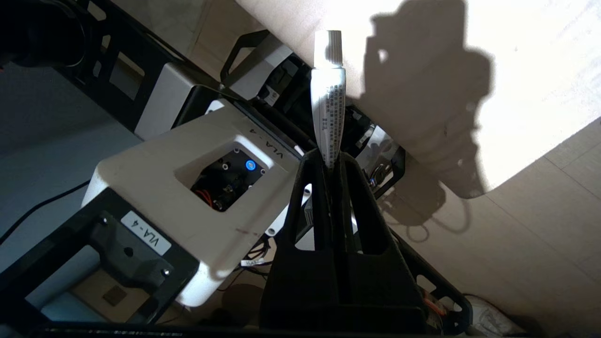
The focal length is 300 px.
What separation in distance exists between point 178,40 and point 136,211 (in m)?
1.103

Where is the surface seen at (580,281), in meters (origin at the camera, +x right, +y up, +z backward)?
(0.965, -0.395, -1.035)

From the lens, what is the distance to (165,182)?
26.5 cm

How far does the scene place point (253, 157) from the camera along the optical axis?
0.425 m

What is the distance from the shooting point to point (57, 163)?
89.8 centimetres

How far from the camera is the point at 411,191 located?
3.635 ft

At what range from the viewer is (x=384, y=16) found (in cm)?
24.4

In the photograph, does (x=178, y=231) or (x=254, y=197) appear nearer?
(x=178, y=231)

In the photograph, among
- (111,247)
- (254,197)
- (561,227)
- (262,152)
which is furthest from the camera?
(561,227)

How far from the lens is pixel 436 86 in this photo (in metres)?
0.251

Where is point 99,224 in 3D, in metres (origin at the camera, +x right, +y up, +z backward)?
(-0.151, -0.043, -0.226)

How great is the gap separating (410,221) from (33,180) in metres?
1.231

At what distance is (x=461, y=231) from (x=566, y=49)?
1041mm

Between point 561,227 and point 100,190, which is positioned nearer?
point 100,190

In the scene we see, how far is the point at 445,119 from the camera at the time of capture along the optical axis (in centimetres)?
25.9

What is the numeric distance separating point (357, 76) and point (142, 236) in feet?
0.718

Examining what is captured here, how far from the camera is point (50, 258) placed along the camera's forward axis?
204 millimetres

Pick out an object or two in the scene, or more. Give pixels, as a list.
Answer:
- small white tube [328,103]
